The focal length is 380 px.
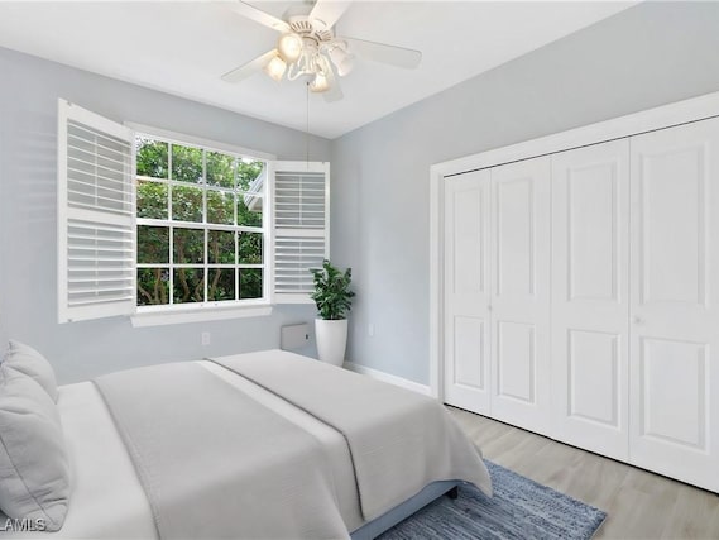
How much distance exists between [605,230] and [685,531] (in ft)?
5.44

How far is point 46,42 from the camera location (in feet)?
9.14

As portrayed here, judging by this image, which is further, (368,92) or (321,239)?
(321,239)

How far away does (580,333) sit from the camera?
8.58 ft

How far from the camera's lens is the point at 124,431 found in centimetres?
156

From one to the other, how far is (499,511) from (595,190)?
6.76 feet

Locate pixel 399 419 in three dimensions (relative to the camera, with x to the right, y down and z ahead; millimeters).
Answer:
(190, 702, 1777)

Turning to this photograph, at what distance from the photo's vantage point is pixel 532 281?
290 centimetres

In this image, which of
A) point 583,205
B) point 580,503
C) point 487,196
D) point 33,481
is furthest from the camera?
point 487,196

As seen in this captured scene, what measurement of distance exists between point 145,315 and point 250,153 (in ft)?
6.51

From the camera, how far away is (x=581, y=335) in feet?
8.56

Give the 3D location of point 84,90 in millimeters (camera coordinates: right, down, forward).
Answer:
(-2307, -1502, 3183)

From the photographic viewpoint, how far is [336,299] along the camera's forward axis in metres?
4.24

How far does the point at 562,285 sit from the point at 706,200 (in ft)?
3.01

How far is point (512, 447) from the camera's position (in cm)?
268

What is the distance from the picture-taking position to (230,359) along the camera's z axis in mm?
2681

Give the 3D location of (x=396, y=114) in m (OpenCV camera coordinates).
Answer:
(0.38, -1.63, 3.96)

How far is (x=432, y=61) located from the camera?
2.98 meters

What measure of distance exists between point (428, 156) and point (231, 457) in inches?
122

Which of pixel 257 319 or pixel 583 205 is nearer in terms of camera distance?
pixel 583 205

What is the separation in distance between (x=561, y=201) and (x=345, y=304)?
2473 millimetres

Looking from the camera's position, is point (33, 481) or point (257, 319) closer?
point (33, 481)

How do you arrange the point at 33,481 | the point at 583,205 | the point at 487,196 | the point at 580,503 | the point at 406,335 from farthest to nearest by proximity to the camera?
the point at 406,335 > the point at 487,196 > the point at 583,205 > the point at 580,503 > the point at 33,481
